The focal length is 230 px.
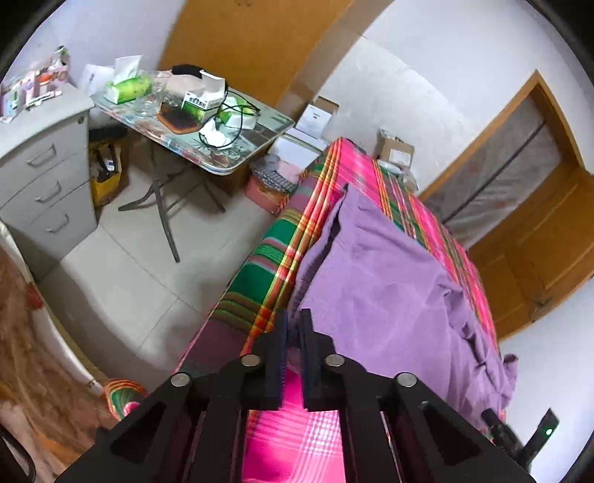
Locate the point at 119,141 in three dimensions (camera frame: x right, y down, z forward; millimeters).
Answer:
(-923, -597, 823)

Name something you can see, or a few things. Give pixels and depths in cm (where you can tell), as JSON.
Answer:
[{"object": "garment", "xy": [390, 297], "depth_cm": 22.9}, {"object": "cluttered folding table", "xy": [208, 123], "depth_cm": 47.2}, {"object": "grey drawer cabinet", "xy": [41, 178]}]

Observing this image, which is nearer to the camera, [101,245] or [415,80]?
[101,245]

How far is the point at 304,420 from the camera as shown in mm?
144

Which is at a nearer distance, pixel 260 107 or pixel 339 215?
pixel 339 215

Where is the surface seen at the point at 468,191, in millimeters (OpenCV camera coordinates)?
(1419, -527, 1435)

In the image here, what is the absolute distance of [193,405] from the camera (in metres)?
0.060

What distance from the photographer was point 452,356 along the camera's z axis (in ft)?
0.860

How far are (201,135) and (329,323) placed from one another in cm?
53.6

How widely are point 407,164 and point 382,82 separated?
54.7 centimetres

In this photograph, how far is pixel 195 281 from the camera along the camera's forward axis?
0.881 metres

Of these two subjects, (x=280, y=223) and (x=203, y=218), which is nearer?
(x=280, y=223)

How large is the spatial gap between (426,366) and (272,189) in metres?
1.085

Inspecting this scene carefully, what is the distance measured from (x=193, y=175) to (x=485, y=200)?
2209 mm

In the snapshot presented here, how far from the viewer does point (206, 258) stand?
966 millimetres

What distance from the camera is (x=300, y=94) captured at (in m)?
0.985

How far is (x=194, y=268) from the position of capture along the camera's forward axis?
911 millimetres

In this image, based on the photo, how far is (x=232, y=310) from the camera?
6.72 inches
